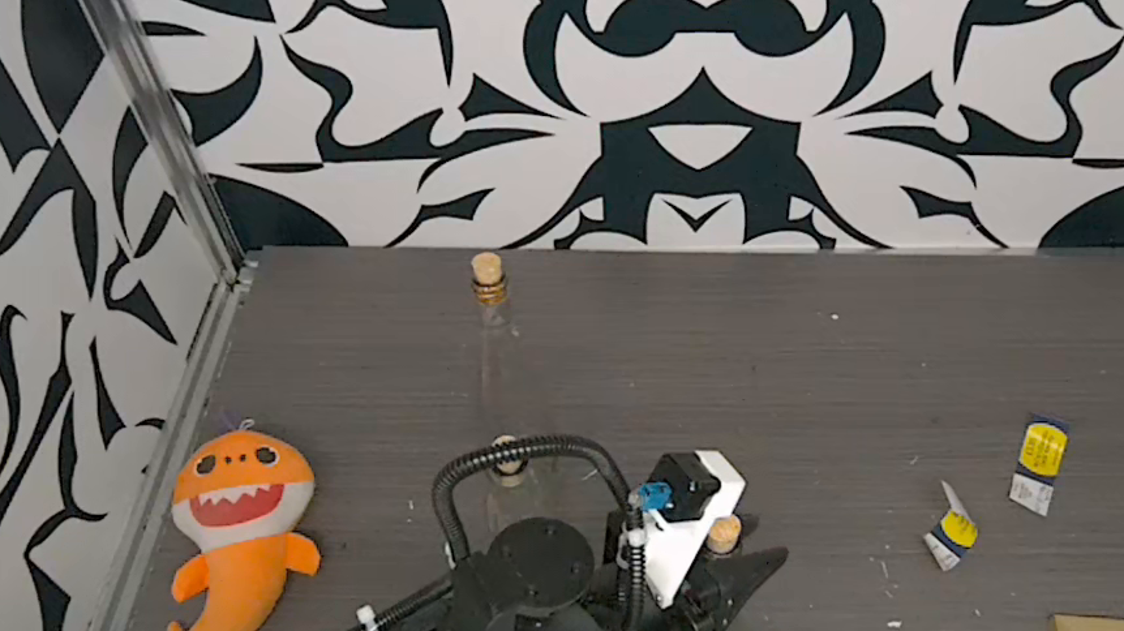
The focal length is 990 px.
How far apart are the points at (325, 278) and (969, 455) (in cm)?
78.9
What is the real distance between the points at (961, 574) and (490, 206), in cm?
68.3
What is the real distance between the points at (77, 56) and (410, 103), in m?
0.326
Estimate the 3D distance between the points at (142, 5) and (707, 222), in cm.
65.6
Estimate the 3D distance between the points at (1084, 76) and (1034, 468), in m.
0.435
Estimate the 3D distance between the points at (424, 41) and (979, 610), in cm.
80.5
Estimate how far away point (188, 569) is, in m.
0.909
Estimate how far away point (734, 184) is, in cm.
119.2
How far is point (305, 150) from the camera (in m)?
1.141
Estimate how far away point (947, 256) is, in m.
1.259
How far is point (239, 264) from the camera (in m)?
1.253
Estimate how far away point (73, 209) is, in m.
0.950
